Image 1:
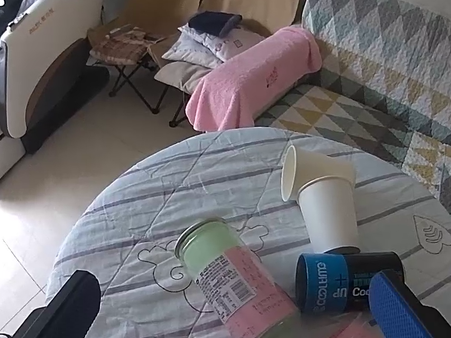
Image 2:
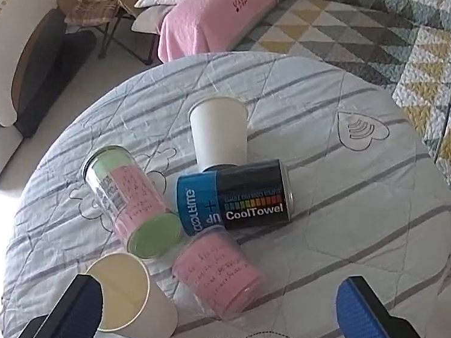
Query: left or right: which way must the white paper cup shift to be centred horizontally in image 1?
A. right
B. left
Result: B.
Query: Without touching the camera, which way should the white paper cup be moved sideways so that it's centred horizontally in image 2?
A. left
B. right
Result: B.
